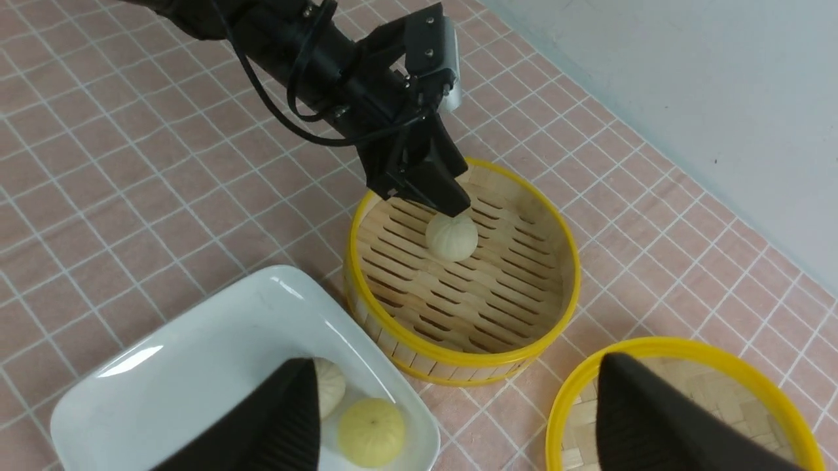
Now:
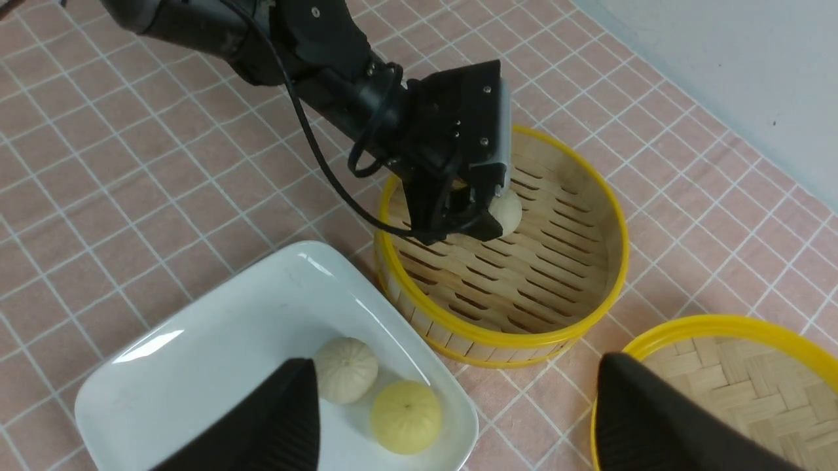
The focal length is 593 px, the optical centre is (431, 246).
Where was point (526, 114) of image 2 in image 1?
[487, 148]
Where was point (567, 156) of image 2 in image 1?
[525, 188]
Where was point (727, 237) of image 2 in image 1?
[672, 265]
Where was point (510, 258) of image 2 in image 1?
[472, 282]
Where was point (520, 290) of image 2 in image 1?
[480, 313]
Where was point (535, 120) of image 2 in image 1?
[497, 154]
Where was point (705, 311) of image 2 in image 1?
[652, 333]
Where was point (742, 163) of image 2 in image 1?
[687, 197]
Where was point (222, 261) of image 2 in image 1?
[196, 284]
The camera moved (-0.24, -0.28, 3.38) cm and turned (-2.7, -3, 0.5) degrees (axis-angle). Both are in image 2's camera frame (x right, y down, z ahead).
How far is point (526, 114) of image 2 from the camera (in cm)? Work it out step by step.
Same point in image 1: (487, 148)
Lens distortion: small
Without the rotation = (487, 148) rotated by (2.7, 3, -0.5) degrees = (518, 118)
Shift in x = 518 - 526 = -8 px, too small to triangulate
Estimated depth: about 67.8 cm
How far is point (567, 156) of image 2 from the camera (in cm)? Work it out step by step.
Same point in image 1: (525, 188)
Lens distortion: small
Without the rotation = (525, 188) rotated by (2.7, 3, -0.5) degrees = (557, 158)
Shift in x = 557 - 567 = -10 px
Pixels from centre = 557 - 431 = 126 px
Depth = (focal length * move right - pixels from centre * move ahead) / shift = (593 * (-0.24) - 126 * 3.38) / (-10) = (-142.32 - 425.88) / (-10) = -568.2 / (-10) = 56.8 cm
